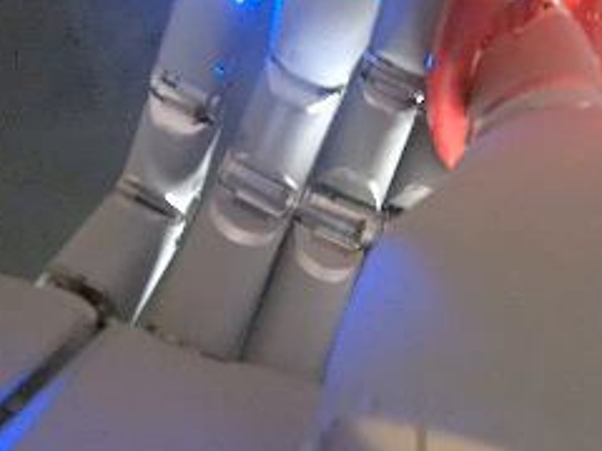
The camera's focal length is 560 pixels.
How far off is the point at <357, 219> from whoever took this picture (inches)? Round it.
I'd say 5 inches.

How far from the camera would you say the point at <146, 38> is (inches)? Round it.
Close to 17 inches.

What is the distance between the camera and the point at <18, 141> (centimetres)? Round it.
The depth is 48 centimetres.

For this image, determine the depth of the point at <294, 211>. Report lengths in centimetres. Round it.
The point at <294, 211> sits about 11 centimetres away.

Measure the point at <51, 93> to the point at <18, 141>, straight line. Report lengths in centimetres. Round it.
Close to 5 centimetres.

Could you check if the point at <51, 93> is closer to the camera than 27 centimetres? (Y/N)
N

